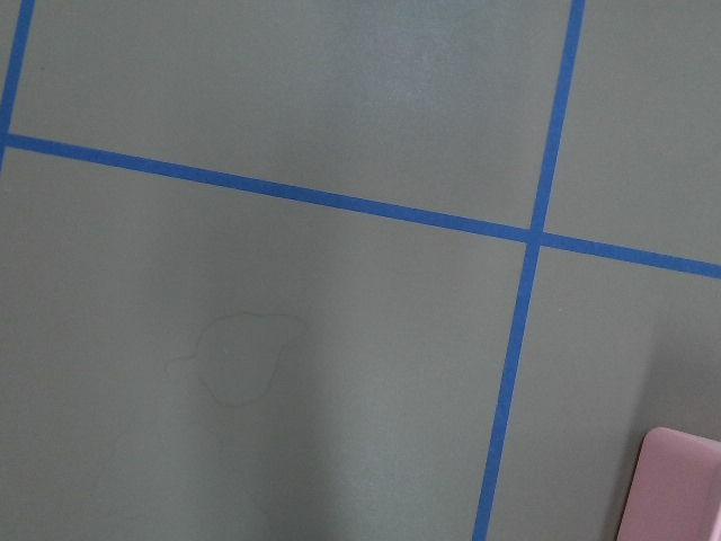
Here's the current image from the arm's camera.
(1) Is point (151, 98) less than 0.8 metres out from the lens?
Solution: yes
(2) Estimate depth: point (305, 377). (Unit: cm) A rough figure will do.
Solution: Roughly 38 centimetres from the viewpoint.
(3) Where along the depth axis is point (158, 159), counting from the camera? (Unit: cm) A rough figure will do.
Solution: I'd estimate 38 centimetres.
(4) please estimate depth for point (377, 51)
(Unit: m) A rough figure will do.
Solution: 0.38 metres or so.
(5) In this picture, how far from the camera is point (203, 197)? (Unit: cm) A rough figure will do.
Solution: Point (203, 197) sits about 38 centimetres away.
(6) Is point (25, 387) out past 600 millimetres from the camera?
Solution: no
